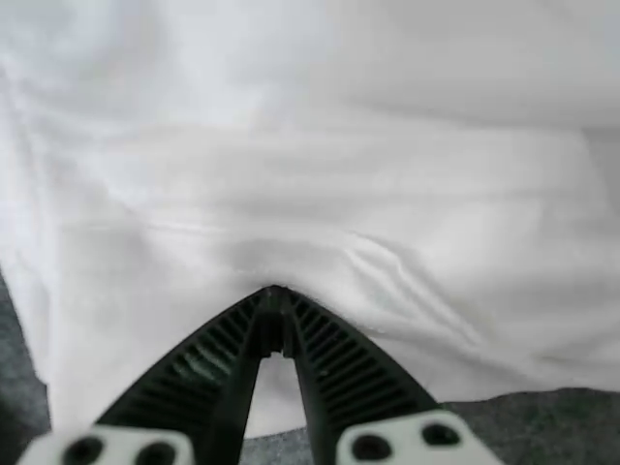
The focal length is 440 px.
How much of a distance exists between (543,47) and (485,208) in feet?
0.14

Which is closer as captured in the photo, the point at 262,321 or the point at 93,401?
the point at 262,321

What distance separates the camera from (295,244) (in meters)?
0.12

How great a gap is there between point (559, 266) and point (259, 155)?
86 mm

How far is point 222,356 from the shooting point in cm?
9.8

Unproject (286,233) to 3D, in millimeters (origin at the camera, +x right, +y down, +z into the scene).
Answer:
(-4, 2, 125)

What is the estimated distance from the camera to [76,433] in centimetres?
7.6

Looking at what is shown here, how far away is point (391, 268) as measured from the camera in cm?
12.3

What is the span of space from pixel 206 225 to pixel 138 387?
49mm

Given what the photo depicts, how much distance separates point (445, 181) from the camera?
0.387 ft

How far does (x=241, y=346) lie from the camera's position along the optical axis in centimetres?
10.1

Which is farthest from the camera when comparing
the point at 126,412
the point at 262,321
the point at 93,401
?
the point at 93,401

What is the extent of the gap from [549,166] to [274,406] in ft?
0.34

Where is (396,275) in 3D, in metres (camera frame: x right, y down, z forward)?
(0.027, 0.013, 0.123)

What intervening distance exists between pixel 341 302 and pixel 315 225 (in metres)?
0.02

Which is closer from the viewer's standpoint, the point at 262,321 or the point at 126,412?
the point at 126,412

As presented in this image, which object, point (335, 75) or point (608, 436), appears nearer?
point (335, 75)

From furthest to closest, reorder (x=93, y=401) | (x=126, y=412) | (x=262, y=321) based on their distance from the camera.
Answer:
(x=93, y=401) → (x=262, y=321) → (x=126, y=412)

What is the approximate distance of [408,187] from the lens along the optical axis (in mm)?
119

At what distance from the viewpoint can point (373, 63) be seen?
0.11 meters

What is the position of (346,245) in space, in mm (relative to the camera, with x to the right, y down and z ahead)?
(13, 5, 124)

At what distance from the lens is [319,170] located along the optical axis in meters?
0.12

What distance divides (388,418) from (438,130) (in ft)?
0.24
